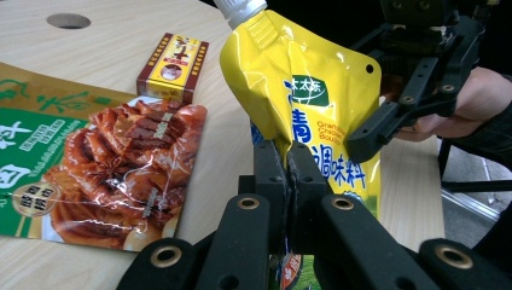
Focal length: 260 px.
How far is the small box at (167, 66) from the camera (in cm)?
29.1
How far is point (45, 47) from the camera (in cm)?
29.5
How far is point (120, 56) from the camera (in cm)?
32.1
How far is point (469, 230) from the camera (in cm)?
108.5
